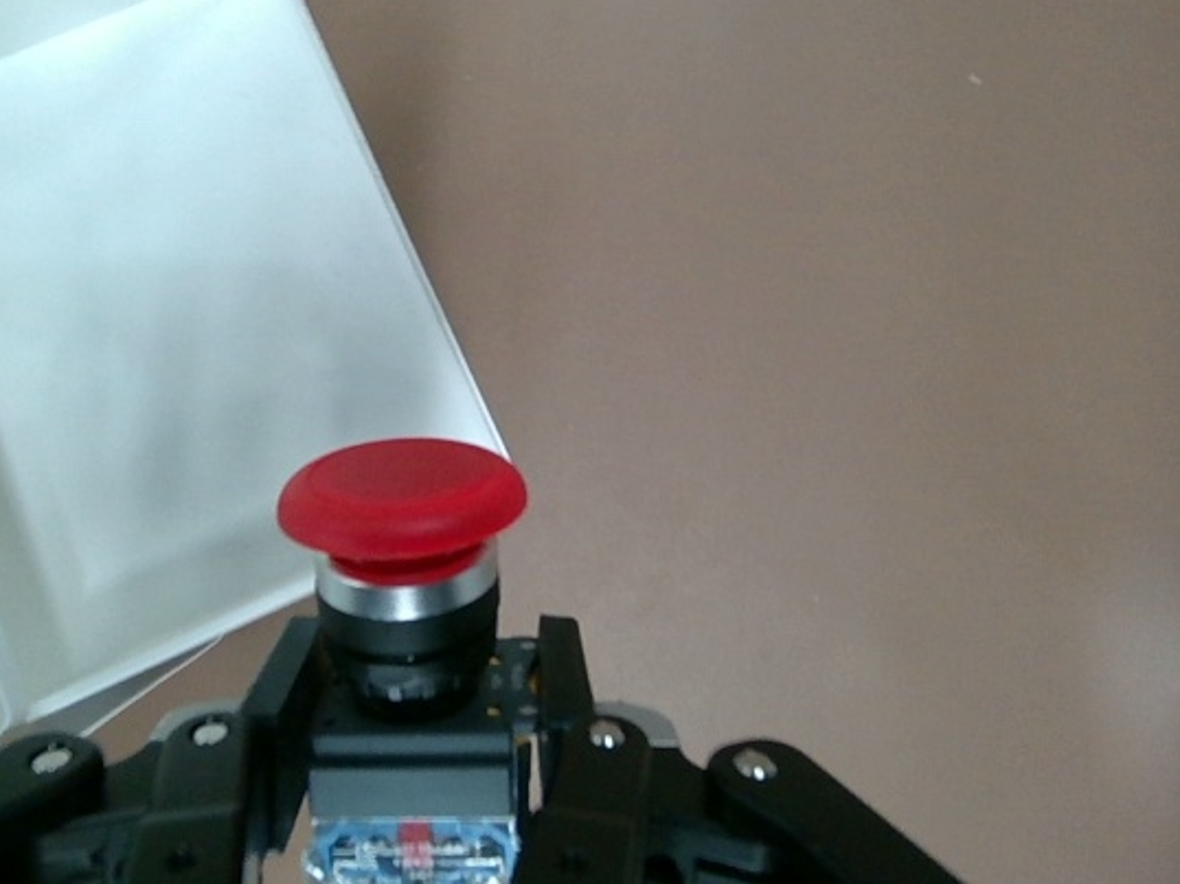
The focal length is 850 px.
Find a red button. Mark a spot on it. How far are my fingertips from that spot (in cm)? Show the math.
Where the fingertips would meet: at (436, 670), depth ≈ 16.4 cm
Red button: at (402, 510), depth ≈ 12.7 cm
Forward = object depth - fingertip depth = 12.7 - 16.4 = -3.7 cm
Right of the fingertips ≈ -0.3 cm
Down from the fingertips ≈ -3.8 cm
Total distance = √(forward² + right² + down²) = √((-3.7)² + (-0.3)² + (-3.8)²) = 5.3 cm
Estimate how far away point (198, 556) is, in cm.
33.0
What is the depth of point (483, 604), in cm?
13.2
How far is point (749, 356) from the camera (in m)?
0.484
